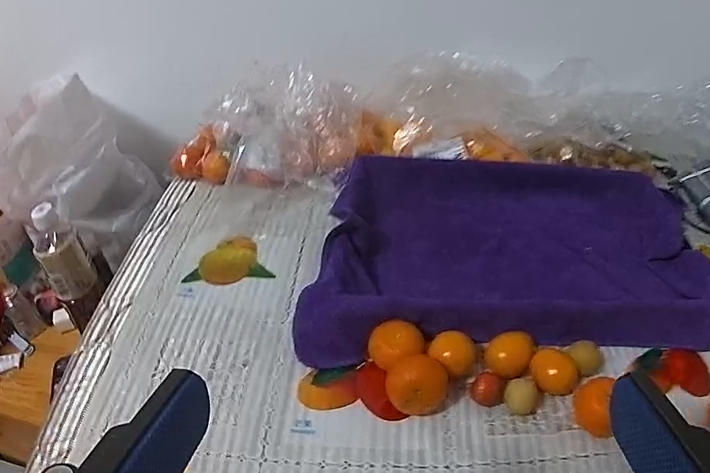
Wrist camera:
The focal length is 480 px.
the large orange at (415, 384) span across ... 4 centimeters
